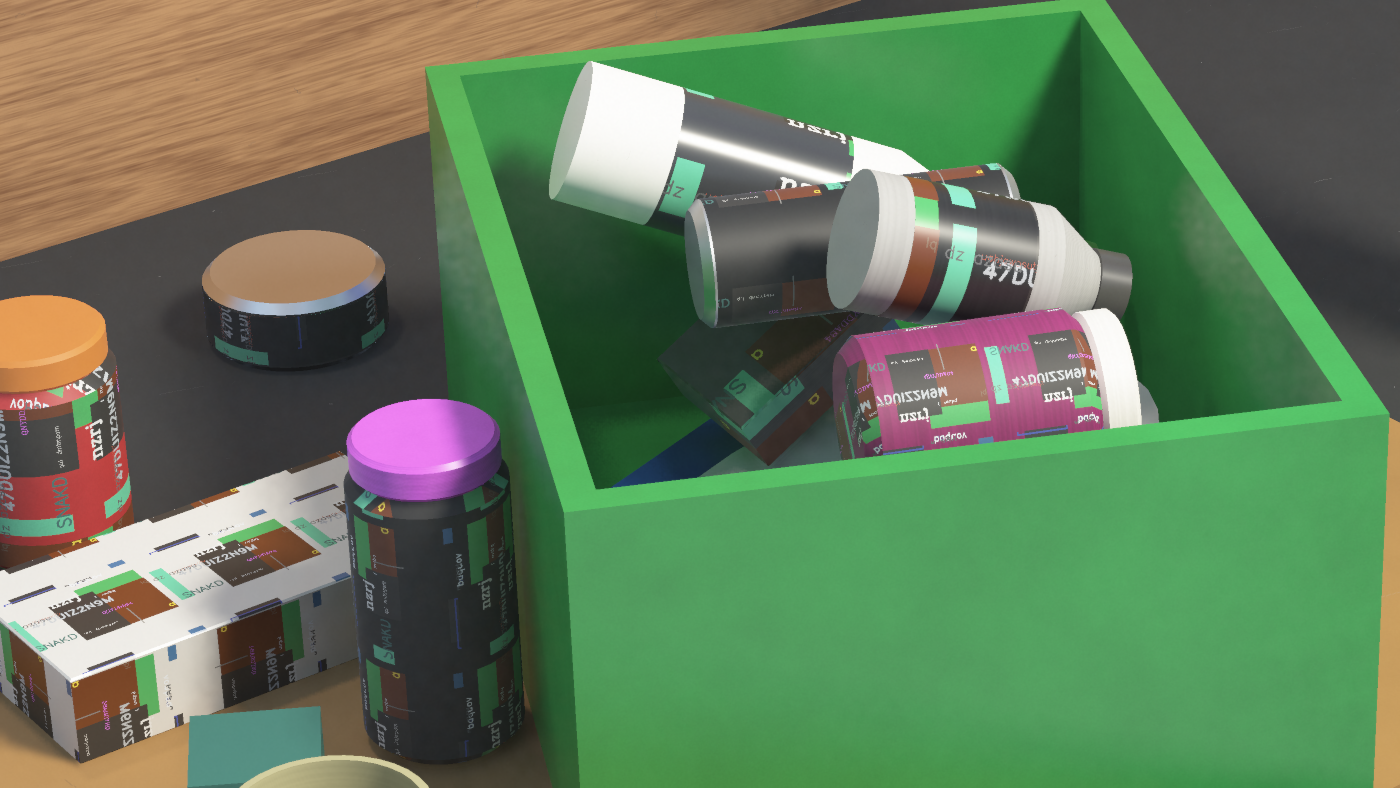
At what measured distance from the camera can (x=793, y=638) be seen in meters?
1.555

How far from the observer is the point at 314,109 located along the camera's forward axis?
2.177 meters

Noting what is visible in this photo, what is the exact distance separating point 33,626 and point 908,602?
14.74 inches

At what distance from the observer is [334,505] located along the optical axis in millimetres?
1793

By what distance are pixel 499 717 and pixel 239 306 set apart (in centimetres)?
36.6

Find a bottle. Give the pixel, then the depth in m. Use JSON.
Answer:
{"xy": [961, 255], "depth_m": 1.684}

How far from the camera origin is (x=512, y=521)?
1.667m

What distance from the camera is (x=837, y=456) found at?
1.823 m

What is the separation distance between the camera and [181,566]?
1.753 metres

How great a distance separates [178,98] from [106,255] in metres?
0.087

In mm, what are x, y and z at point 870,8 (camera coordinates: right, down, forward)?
(92, -208, 2344)

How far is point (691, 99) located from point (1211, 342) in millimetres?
241

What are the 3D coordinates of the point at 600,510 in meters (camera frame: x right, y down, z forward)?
(-0.035, 0.041, 1.516)

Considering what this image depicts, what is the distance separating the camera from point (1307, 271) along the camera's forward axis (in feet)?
6.707

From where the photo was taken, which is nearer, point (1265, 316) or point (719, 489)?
point (719, 489)

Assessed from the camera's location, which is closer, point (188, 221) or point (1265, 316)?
point (1265, 316)

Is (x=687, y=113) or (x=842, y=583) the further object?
(x=687, y=113)

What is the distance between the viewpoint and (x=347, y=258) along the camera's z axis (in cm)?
201.4
